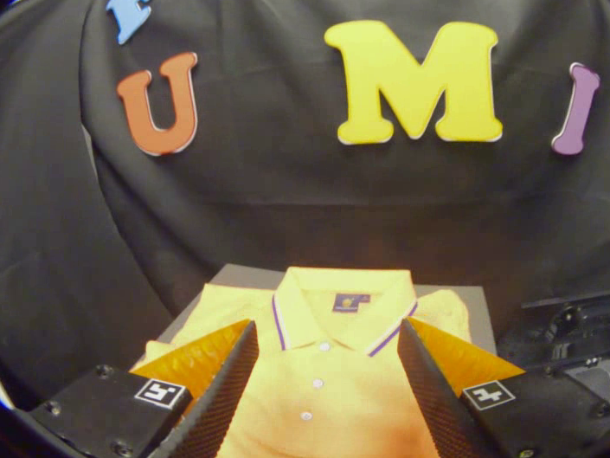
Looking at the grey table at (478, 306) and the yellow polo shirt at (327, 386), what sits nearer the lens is the yellow polo shirt.
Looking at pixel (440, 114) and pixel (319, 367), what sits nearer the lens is pixel (319, 367).
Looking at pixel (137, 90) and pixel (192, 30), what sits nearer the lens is pixel (192, 30).
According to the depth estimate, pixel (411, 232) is 660 millimetres from the camera.
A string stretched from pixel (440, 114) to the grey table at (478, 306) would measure 428 millimetres.
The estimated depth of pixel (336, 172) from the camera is 606 millimetres.
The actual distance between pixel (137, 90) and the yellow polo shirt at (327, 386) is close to 866 millimetres.
